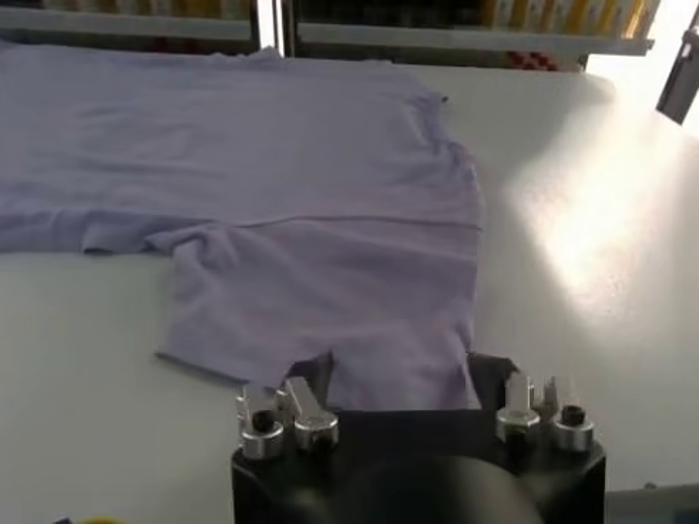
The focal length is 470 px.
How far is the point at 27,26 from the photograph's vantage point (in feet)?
3.97

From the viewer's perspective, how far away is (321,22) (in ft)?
3.48

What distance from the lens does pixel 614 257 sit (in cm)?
27.7

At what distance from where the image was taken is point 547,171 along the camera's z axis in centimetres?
35.9

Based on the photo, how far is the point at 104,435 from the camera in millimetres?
192

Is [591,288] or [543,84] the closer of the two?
[591,288]

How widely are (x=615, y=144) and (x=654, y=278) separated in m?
0.20

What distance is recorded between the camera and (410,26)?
108.3 cm

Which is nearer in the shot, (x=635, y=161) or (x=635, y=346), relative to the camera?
(x=635, y=346)

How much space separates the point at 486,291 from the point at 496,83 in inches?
13.87

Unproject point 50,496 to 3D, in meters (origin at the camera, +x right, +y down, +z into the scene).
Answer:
(-0.106, 0.084, 0.175)

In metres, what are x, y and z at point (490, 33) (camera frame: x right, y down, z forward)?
(0.335, -0.541, 1.076)

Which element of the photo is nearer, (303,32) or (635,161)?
(635,161)

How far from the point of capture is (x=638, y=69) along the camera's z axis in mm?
1562

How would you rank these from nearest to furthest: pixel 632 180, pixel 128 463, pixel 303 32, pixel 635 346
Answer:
pixel 128 463 → pixel 635 346 → pixel 632 180 → pixel 303 32

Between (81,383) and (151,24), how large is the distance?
1124mm

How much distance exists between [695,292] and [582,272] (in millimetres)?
64

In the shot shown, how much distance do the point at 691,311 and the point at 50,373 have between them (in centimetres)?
31.9

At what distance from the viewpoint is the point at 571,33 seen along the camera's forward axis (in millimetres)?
1079

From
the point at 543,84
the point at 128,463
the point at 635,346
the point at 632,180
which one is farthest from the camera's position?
the point at 543,84

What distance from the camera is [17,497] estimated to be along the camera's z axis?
175 mm

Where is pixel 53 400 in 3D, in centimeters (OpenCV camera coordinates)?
(-12.1, 5.7, 20.1)

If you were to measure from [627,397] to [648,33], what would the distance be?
1252 millimetres
